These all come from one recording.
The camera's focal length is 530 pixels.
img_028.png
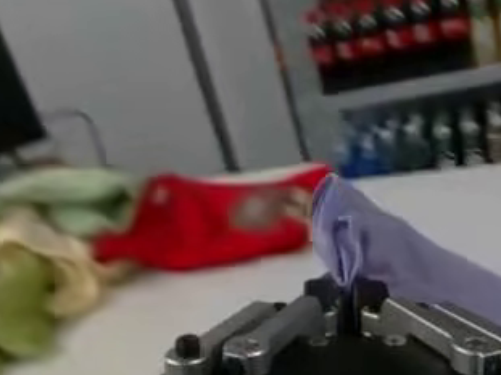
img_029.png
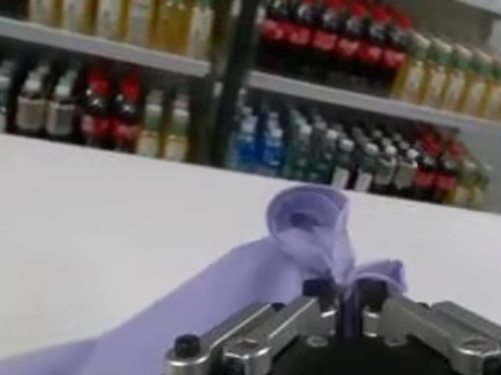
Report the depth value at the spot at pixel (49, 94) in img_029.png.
About 1.37 m.
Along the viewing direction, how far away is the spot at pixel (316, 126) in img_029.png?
Somewhere near 1.56 m.
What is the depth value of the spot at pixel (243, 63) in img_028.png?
2.24 m or so.
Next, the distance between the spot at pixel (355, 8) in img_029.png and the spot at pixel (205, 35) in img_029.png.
Just about 0.41 m.
